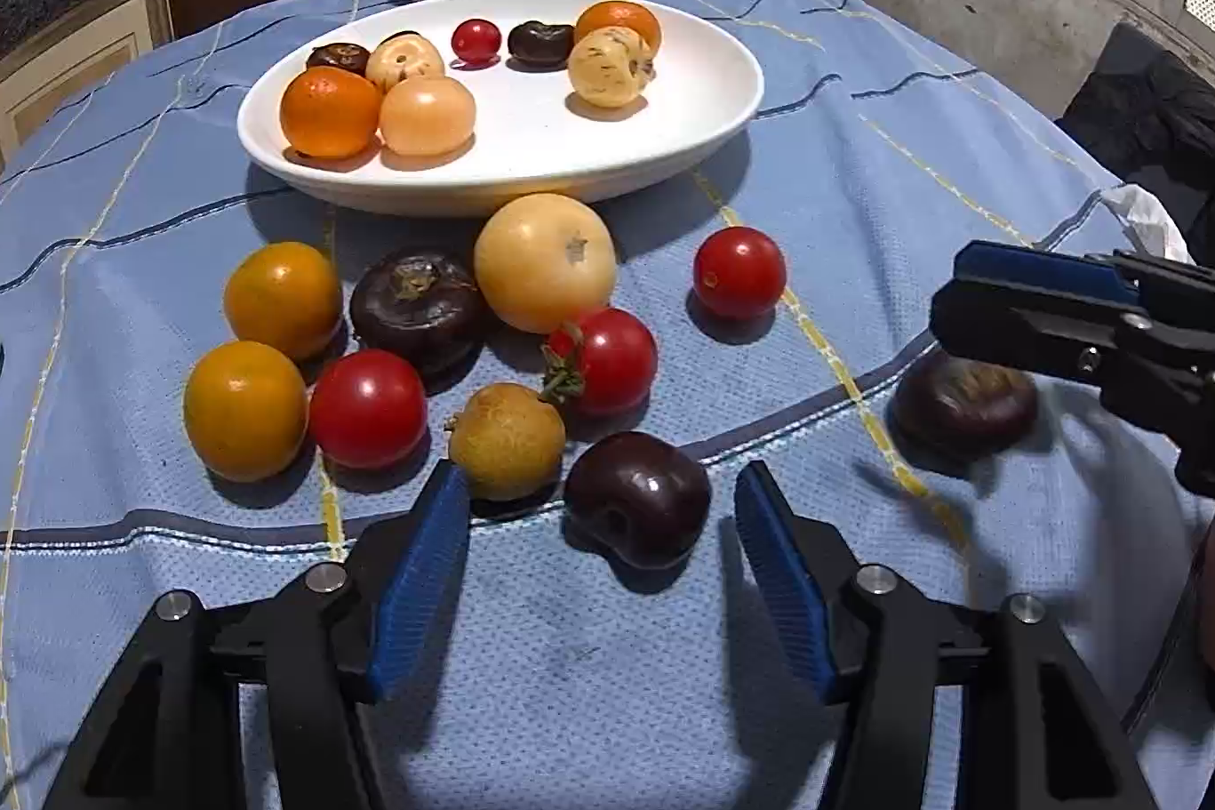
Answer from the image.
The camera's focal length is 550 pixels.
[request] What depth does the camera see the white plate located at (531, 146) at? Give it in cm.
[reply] Along the camera's viewing axis, the white plate located at (531, 146) is 22.6 cm out.
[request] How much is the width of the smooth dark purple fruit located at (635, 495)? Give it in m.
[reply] Edge to edge, the smooth dark purple fruit located at (635, 495) spans 0.032 m.
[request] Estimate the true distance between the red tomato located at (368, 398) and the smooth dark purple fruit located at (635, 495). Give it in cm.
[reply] distance from the red tomato located at (368, 398) to the smooth dark purple fruit located at (635, 495) is roughly 6.7 cm
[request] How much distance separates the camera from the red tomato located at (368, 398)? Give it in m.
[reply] The estimated depth of the red tomato located at (368, 398) from the camera is 0.124 m.
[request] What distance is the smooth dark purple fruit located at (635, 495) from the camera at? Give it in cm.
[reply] Looking through the camera, the smooth dark purple fruit located at (635, 495) is about 11.3 cm away.
